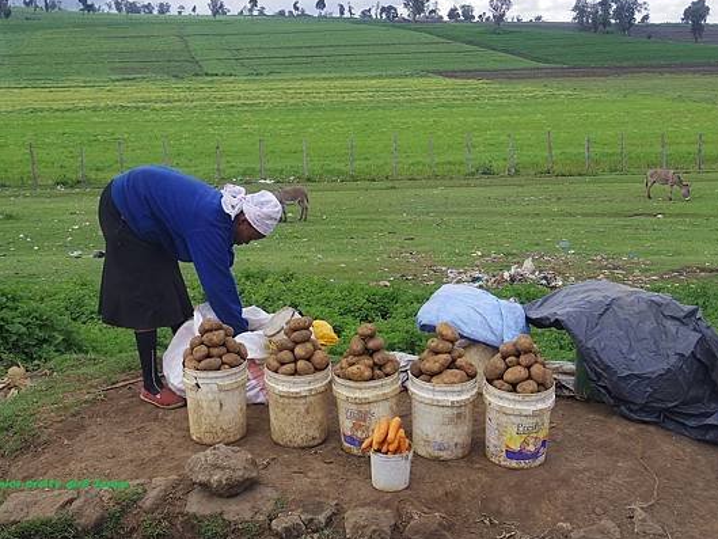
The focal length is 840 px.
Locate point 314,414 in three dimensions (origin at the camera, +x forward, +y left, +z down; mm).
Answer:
(6123, 326, 1057)

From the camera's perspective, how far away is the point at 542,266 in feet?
44.7

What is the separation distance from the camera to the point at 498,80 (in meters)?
65.3

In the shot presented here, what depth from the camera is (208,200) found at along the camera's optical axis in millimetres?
6278

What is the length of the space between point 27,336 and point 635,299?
6655 millimetres

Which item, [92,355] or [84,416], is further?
[92,355]

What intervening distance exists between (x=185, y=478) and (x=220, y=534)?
2.03ft

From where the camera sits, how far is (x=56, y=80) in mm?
66629

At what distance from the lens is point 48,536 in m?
5.16

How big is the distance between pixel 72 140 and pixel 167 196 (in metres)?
32.1

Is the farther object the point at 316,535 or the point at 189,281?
the point at 189,281

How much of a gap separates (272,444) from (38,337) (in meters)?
4.53

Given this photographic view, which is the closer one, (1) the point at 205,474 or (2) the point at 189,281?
(1) the point at 205,474

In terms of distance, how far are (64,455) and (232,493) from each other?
162 cm

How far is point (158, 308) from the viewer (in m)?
6.76

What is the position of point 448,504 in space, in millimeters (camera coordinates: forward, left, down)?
(5361, -568, 1490)

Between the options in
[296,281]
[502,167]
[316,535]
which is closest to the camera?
[316,535]

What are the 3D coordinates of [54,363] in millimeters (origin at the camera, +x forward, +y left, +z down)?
(8908, 3243, 999)

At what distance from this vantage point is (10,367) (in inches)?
362

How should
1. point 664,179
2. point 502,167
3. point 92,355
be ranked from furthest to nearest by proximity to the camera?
1. point 502,167
2. point 664,179
3. point 92,355

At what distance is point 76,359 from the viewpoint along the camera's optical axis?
29.4ft

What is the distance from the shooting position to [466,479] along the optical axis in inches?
222

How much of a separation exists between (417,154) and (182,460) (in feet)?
87.4
